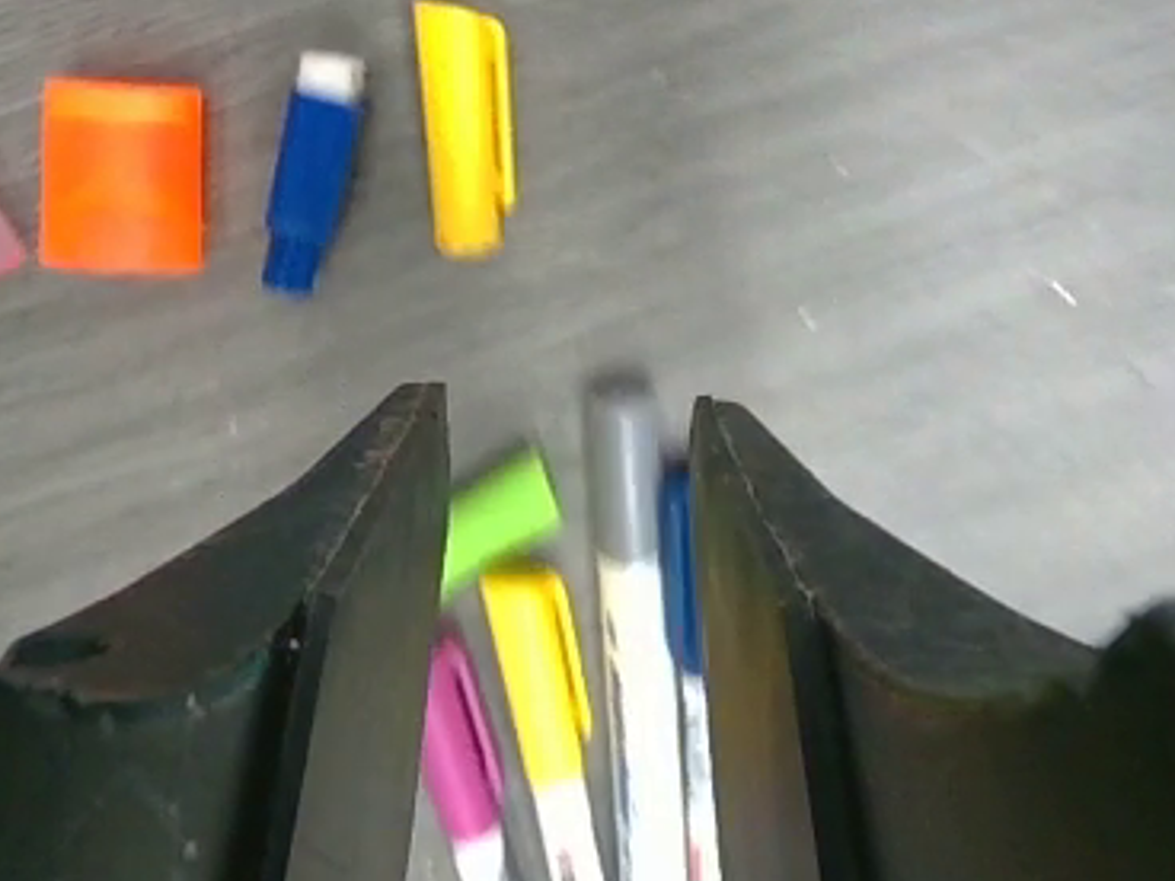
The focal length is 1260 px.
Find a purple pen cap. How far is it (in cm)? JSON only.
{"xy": [464, 770], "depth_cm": 23.0}
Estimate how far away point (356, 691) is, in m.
0.090
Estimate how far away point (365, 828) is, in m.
0.096
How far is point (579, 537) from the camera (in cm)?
23.0
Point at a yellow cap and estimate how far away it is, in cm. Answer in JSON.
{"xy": [464, 46], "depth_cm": 20.6}
